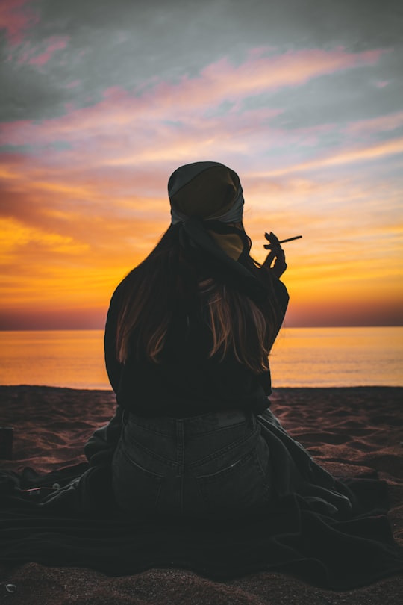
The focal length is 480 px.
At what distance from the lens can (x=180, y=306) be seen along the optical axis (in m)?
2.17

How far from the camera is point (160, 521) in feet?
7.39

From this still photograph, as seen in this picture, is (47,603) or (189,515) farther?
(189,515)

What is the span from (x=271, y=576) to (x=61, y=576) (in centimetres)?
84

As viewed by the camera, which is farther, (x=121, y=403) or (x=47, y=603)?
(x=121, y=403)

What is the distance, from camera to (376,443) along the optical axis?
457 centimetres

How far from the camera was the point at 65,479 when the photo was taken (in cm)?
310

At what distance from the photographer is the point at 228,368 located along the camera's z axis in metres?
2.17

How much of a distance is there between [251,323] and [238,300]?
0.41 ft

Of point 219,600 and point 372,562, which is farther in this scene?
point 372,562

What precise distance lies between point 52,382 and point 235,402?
15.7m

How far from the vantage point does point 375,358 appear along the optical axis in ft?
85.0

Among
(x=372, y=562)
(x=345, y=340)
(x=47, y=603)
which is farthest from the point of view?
(x=345, y=340)

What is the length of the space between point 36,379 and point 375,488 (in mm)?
16495

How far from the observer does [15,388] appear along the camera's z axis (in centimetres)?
972

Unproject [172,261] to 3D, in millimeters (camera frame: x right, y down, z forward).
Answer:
(-136, -193, 2264)

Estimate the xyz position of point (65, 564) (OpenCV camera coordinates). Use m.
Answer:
(-0.58, 1.11, 2.02)

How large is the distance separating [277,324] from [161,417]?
755mm

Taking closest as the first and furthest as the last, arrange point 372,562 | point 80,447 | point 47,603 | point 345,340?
1. point 47,603
2. point 372,562
3. point 80,447
4. point 345,340

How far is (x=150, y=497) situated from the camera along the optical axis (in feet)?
7.21

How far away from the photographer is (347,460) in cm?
391

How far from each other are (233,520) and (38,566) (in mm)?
860

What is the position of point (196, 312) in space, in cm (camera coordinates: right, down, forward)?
(-2, 5, 218)
